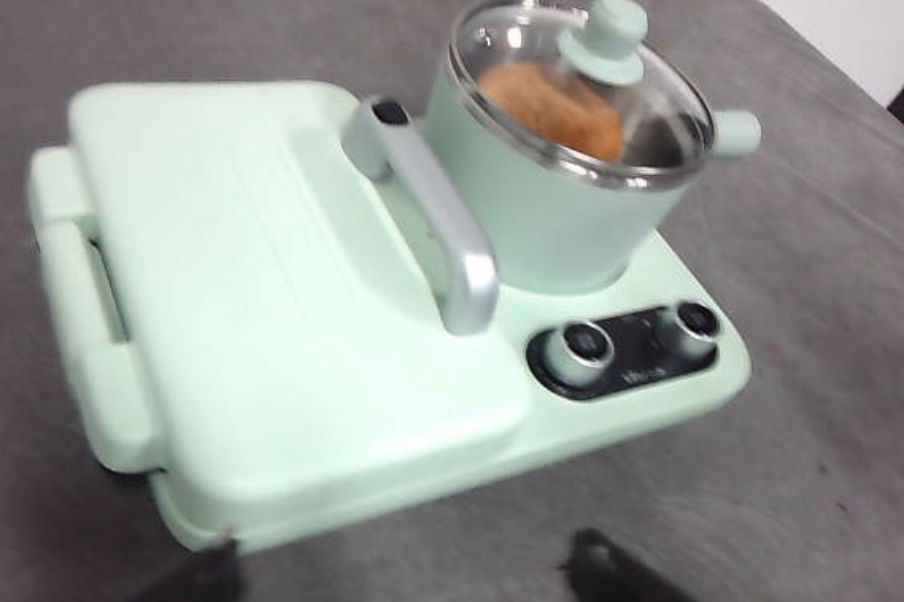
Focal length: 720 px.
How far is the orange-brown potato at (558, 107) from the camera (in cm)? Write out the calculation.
Actual span ≈ 8.6 cm
Edges: (479, 76), (622, 133)
Span in the image = √((622 − 479)² + (133 − 76)²) = 154 px
Distance = focal length × actual span ÷ span in the image = 720 × 8.6 ÷ 154 = 40.2 cm
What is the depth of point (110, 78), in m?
0.52
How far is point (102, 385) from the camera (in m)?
0.28
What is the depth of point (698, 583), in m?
0.40
